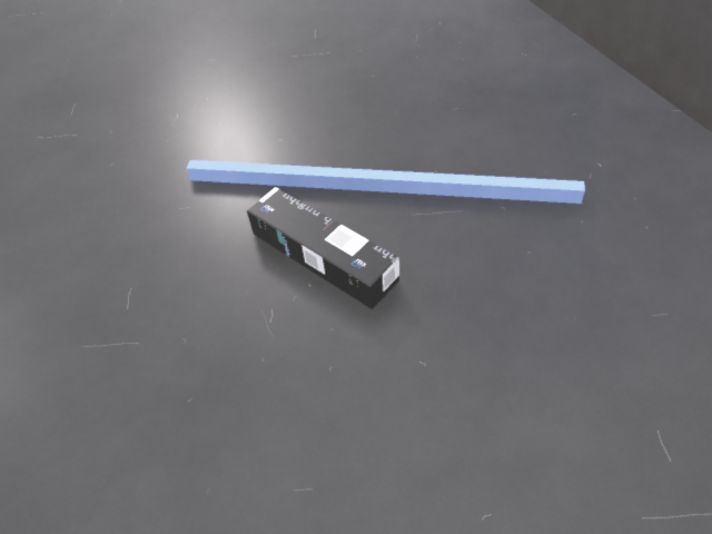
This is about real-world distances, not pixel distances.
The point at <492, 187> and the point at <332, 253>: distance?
About 11.5 cm

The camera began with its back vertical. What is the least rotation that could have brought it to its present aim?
About 51°

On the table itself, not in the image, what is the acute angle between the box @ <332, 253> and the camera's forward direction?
About 45°

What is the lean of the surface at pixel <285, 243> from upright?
About 0°

